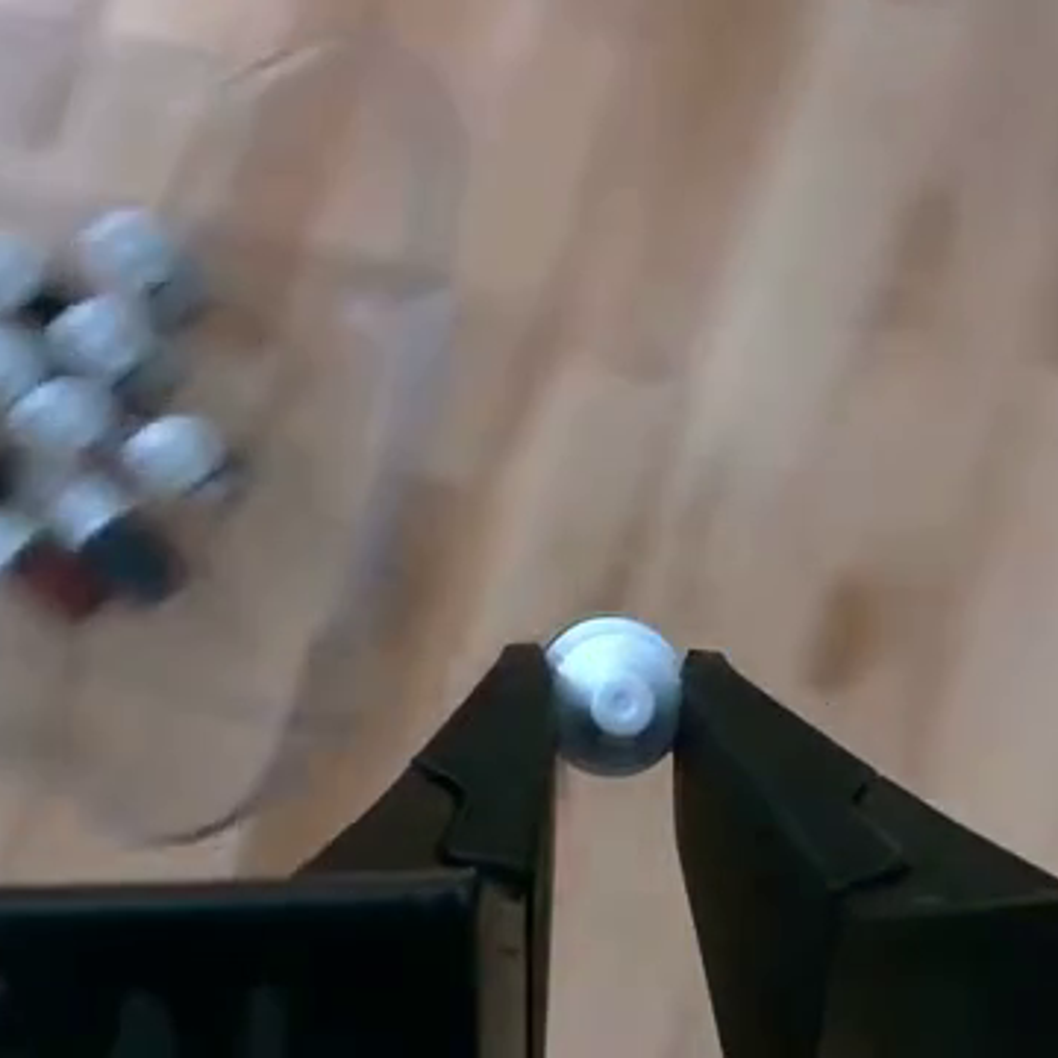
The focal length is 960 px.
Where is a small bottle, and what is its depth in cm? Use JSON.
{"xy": [121, 548], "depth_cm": 29.1}
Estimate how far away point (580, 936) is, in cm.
28.1
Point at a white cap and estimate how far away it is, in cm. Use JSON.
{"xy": [63, 421], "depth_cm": 27.4}
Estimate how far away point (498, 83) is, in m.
0.312
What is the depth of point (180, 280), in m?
0.308
